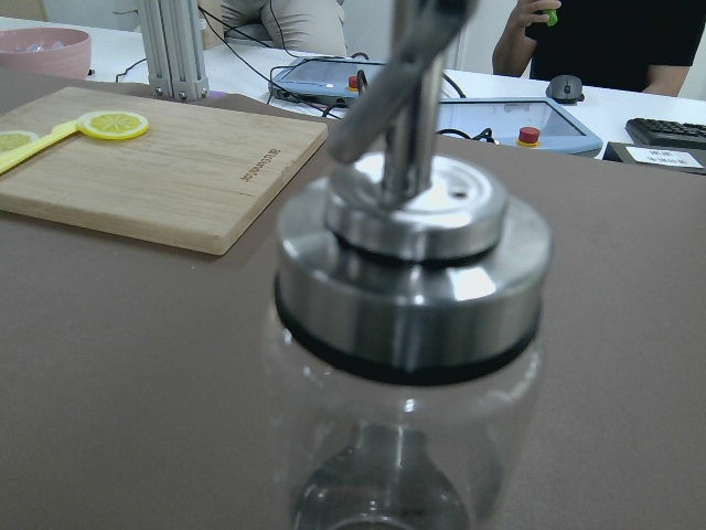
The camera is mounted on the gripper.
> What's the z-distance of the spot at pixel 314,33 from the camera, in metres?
Roughly 1.409 metres from the viewpoint.
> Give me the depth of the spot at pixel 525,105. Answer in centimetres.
I'd estimate 89.6 centimetres.
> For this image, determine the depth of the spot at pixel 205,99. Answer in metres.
The spot at pixel 205,99 sits about 0.615 metres away.
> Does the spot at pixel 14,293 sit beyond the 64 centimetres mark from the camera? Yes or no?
No
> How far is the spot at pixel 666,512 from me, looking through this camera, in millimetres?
222 millimetres from the camera.
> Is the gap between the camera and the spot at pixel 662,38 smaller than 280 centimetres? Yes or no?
Yes
